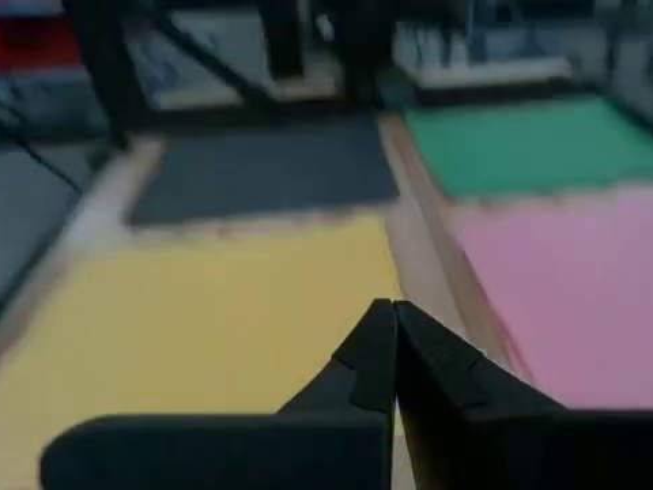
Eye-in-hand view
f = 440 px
(1) Give me the range from the camera to the spot at (109, 223). I need it in cm. Just the number.
Solution: 51.4
(2) Estimate the distance between the camera and the spot at (261, 37). I need it in cm. Just the number.
Solution: 103.1
(3) Compare the depth of the spot at (516, 80) and the spot at (257, 334); which is closer to the camera?
Solution: spot at (257, 334)
(4) distance camera the spot at (635, 353)
I need it in cm. Just the number.
Solution: 30.6
